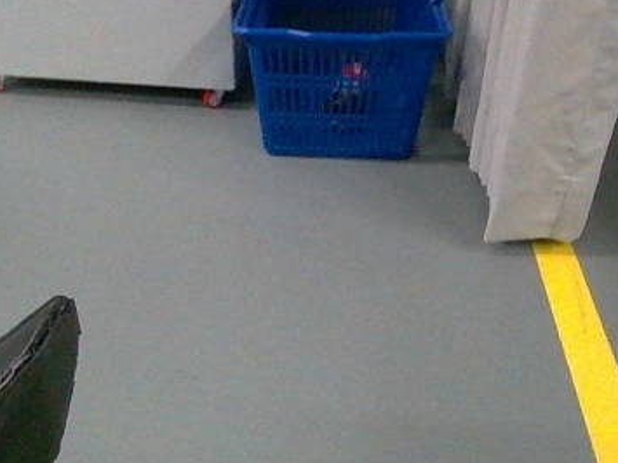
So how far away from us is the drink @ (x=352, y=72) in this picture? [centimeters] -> 102.9 centimeters
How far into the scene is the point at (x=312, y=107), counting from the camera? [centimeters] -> 106.9 centimeters
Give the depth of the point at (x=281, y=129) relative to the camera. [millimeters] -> 1095 millimeters
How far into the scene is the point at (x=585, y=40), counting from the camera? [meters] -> 0.770 meters
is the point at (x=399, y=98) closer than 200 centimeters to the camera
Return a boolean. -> true
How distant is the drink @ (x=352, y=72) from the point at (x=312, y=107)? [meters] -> 0.085 meters
